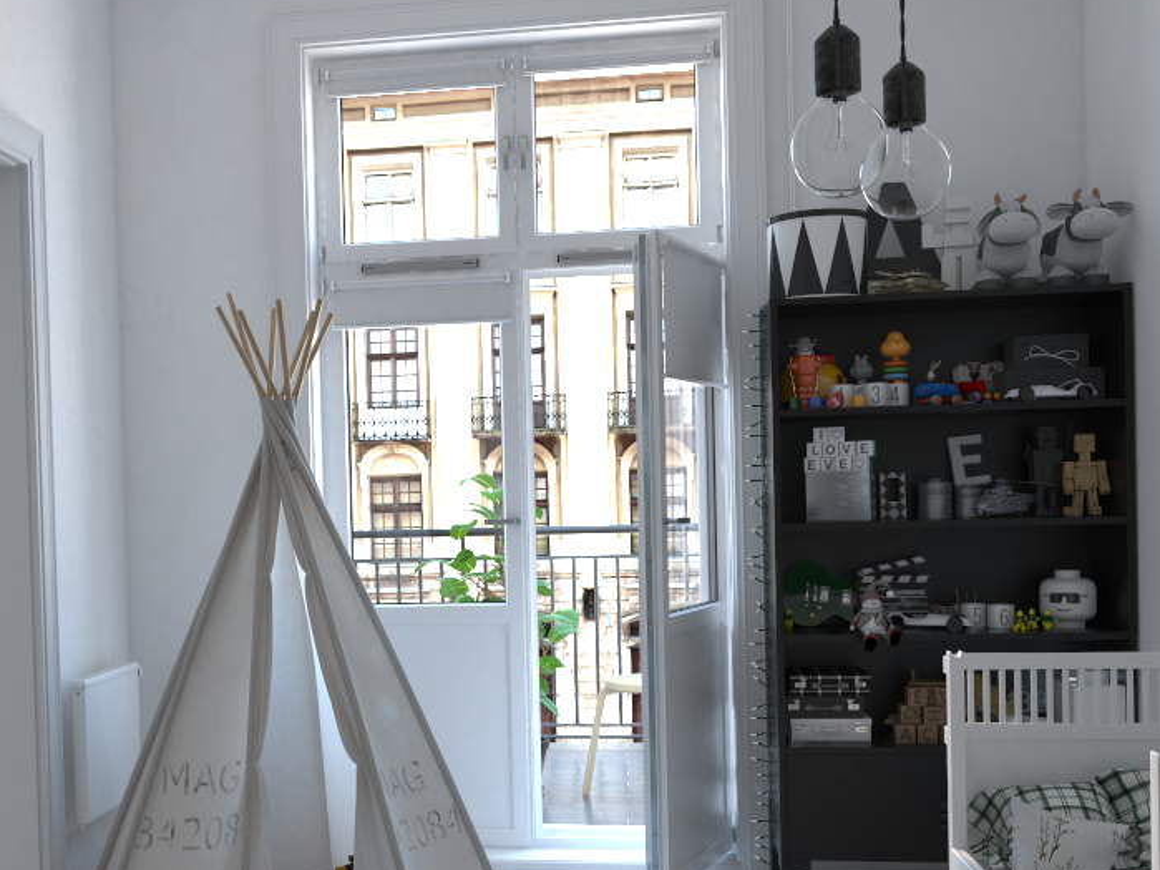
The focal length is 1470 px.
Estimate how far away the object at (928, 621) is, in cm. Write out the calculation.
Endpoints: (890, 620), (966, 624)
Actual span ≈ 20.8 cm
Apparent span = √((966 - 890)² + (624 - 620)²) = 76 px
Distance from the camera = focal length · actual span / apparent span = 1470 · 20.8 / 76 = 402.3 cm
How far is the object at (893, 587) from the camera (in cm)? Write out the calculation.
Endpoints: (860, 597), (928, 581)
Actual span ≈ 19.9 cm
Apparent span = √((928 - 860)² + (597 - 581)²) = 70 px
Distance from the camera = focal length · actual span / apparent span = 1470 · 19.9 / 70 = 417.9 cm
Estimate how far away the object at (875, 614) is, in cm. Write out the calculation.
Endpoints: (866, 589), (891, 646)
Actual span ≈ 16.8 cm
Apparent span = √((891 - 866)² + (646 - 589)²) = 62 px
Distance from the camera = focal length · actual span / apparent span = 1470 · 16.8 / 62 = 398.3 cm
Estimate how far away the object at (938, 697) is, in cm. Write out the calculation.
Endpoints: (902, 691), (1013, 700)
Actual span ≈ 31.4 cm
Apparent span = √((1013 - 902)² + (700 - 691)²) = 111 px
Distance from the camera = focal length · actual span / apparent span = 1470 · 31.4 / 111 = 415.8 cm
